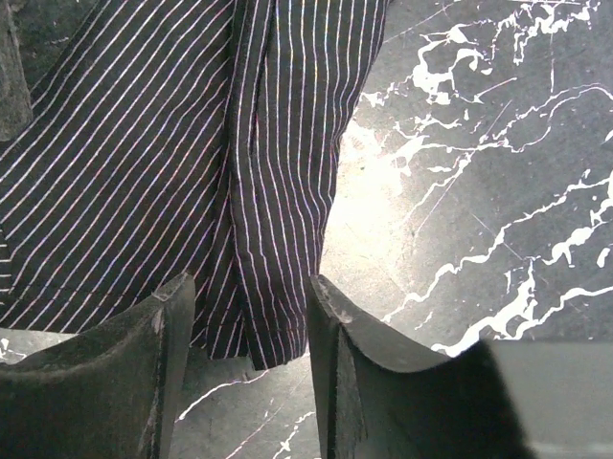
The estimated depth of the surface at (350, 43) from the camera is 178 mm.
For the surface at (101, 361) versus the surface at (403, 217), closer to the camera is the surface at (101, 361).
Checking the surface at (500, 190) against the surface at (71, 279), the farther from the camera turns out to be the surface at (500, 190).
